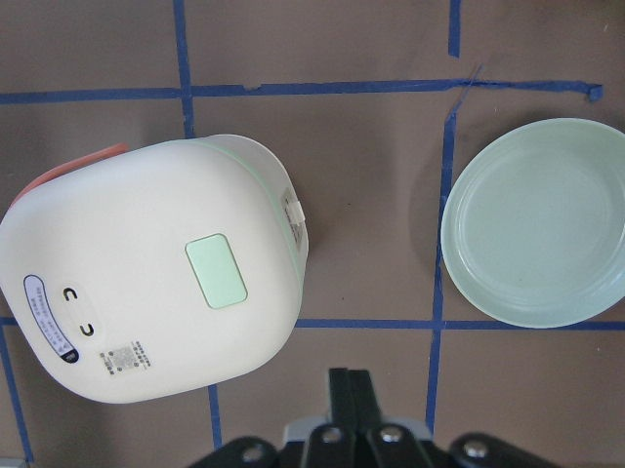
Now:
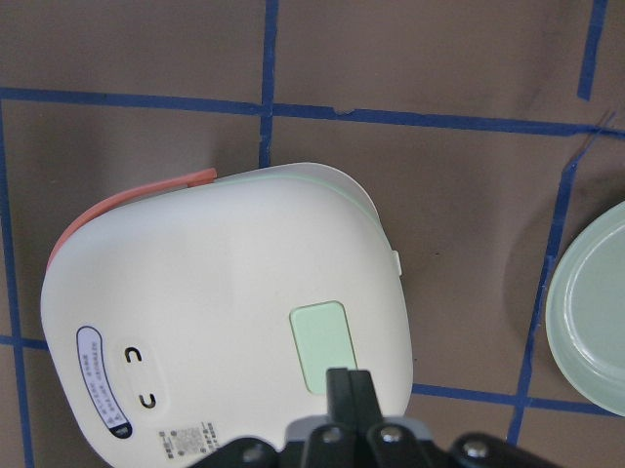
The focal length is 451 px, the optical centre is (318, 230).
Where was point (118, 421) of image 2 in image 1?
[66, 349]
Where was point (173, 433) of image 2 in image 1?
[110, 353]
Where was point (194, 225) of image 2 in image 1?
[104, 186]
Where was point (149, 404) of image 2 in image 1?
[89, 332]
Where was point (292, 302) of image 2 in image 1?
[185, 238]
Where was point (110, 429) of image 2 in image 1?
[61, 356]
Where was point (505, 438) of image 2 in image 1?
[428, 359]
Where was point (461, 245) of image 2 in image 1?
[368, 194]
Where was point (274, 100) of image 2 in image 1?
[191, 84]
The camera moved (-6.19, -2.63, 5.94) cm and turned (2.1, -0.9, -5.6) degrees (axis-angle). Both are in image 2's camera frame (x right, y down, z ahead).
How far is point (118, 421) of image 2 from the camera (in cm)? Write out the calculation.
Match in image 1: (66, 349)
Lens distortion: small
Corrected for the turn = (66, 349) rotated by (-2.1, 0.9, 5.6) degrees = (62, 341)
Disparity in y = 341 - 421 = -80 px
Pixels from centre = 341 - 230 = 111 px
Depth = (focal length * move down - pixels from centre * move ahead) / disparity = (451 * (-2.63) - 111 * 5.94) / (-80) = (-1186.13 - 659.34) / (-80) = -1845.47 / (-80) = 23.1 cm
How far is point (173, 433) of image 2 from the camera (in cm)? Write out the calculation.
Match in image 1: (110, 353)
Lens distortion: small
Corrected for the turn = (110, 353) rotated by (-2.1, 0.9, 5.6) degrees = (105, 349)
Disparity in y = 349 - 433 = -84 px
Pixels from centre = 349 - 230 = 119 px
Depth = (focal length * move down - pixels from centre * move ahead) / disparity = (451 * (-2.63) - 119 * 5.94) / (-84) = (-1186.13 - 706.86) / (-84) = -1892.99 / (-84) = 22.5 cm
